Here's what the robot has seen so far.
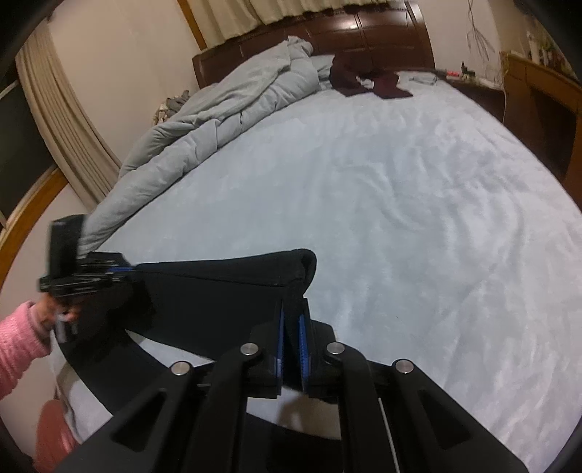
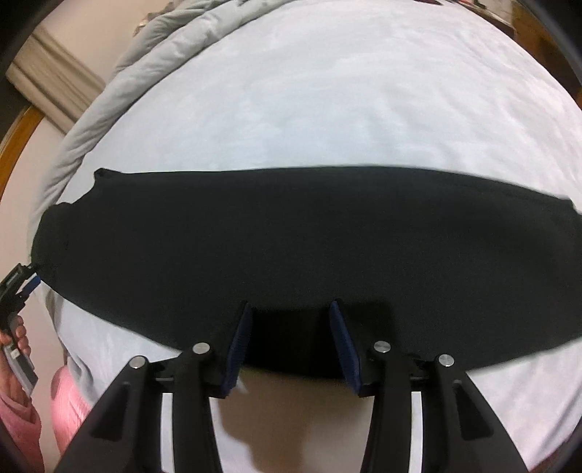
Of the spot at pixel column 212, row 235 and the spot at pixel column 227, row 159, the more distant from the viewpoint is the spot at pixel column 227, row 159.
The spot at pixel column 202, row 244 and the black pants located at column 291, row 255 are 7.4 cm apart.
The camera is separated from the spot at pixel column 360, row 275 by 13.2 cm.
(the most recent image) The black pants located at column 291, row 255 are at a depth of 14.8 cm.
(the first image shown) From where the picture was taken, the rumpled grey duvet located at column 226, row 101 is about 80.3 cm away.
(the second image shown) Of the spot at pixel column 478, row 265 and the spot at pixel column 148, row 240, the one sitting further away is the spot at pixel column 148, row 240.
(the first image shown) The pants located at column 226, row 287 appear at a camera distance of 16.3 cm.
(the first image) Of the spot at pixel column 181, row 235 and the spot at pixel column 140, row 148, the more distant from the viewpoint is the spot at pixel column 140, row 148.
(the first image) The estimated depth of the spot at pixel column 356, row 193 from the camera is 36.9 cm.
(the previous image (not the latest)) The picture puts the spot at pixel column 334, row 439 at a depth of 14.8 cm.
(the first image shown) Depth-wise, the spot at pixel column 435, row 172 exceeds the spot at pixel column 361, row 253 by 4.5 cm.
